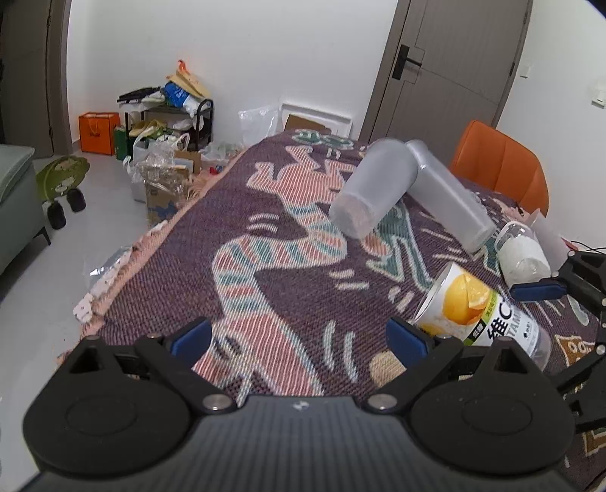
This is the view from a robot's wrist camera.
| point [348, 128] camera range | 62.2 inches. |
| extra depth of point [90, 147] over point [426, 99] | 12.3 inches. |
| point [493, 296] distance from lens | 6.9 inches. |
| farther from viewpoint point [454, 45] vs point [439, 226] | Point [454, 45]. |
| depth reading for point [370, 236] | 11.9 inches. |
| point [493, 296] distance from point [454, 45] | 69.0 inches. |
